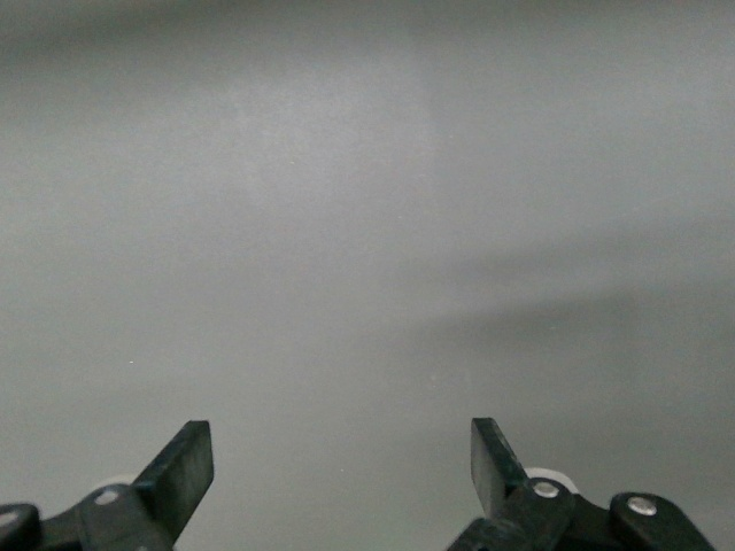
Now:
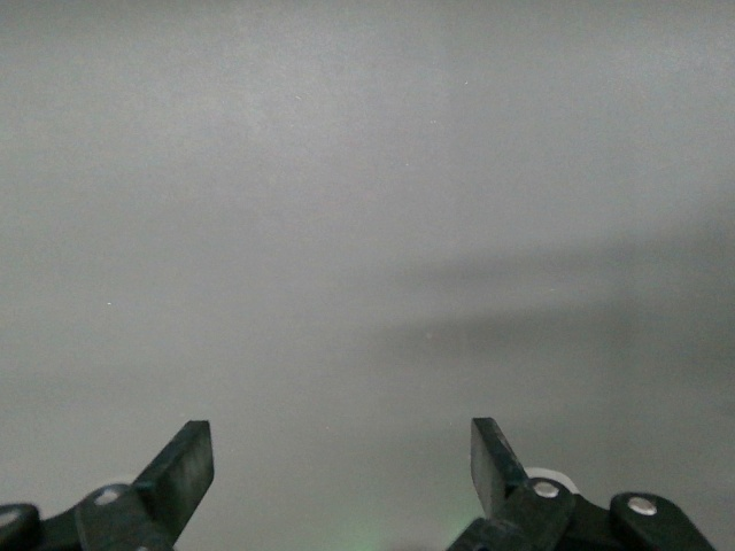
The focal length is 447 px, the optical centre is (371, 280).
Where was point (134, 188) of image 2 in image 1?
[147, 256]
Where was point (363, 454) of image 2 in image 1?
[379, 495]
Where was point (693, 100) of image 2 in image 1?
[678, 135]
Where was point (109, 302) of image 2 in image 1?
[131, 362]
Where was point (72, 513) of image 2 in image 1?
on the gripper
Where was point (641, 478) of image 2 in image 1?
hidden
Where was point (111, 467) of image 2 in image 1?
hidden
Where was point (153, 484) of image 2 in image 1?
on the gripper
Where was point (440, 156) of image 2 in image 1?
[431, 207]
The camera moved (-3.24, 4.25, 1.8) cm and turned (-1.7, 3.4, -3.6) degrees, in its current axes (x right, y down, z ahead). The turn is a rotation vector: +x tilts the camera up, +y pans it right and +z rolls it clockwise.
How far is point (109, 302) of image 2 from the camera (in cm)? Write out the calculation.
Same point in image 1: (131, 362)
Lens distortion: small
Corrected for the turn = (131, 362) rotated by (1.7, -3.4, 3.6) degrees = (92, 334)
Parallax in y = 334 - 302 = 32 px
Pixels from centre = 334 - 280 = 54 px
Depth = (focal length * move down - pixels from centre * move ahead) / parallax = (447 * 4.25 - 54 * 1.8) / 32 = (1899.75 - 97.2) / 32 = 1802.55 / 32 = 56.3 cm
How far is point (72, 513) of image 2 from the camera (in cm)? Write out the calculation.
Same point in image 1: it moves with the camera, so can't triangulate
Estimated depth: about 10.6 cm
